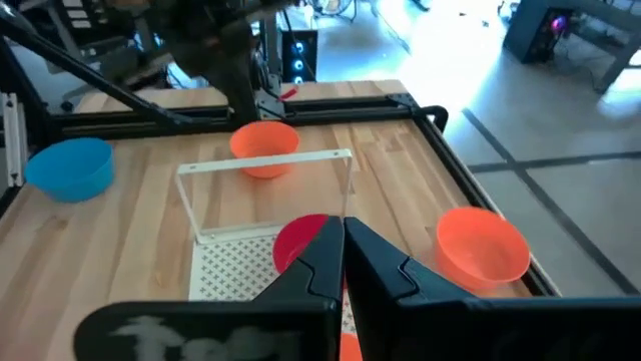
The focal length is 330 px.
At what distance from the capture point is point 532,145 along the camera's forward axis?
2.153 m

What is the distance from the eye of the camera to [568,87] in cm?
277.9

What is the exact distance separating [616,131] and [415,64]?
158.6cm

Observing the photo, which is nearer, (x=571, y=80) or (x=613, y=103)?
(x=613, y=103)

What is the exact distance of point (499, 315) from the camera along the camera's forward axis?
0.035 metres

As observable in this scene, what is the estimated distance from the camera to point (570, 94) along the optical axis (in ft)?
8.830

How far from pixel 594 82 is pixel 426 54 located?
148.0 centimetres

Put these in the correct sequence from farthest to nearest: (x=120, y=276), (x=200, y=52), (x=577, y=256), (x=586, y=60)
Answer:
1. (x=586, y=60)
2. (x=577, y=256)
3. (x=120, y=276)
4. (x=200, y=52)

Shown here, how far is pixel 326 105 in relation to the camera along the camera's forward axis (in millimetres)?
716

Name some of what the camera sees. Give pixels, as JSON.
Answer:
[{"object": "red bowl", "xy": [298, 241]}]

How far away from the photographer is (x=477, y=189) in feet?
1.789

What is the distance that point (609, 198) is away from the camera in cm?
181.2

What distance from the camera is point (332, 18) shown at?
3.763 meters

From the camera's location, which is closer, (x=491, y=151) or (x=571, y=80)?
(x=491, y=151)

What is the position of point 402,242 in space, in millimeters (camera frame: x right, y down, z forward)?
(123, 92, 481)

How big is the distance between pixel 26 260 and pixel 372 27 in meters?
3.821

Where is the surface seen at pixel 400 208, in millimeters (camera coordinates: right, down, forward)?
(132, 46, 529)

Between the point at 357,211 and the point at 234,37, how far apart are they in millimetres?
324
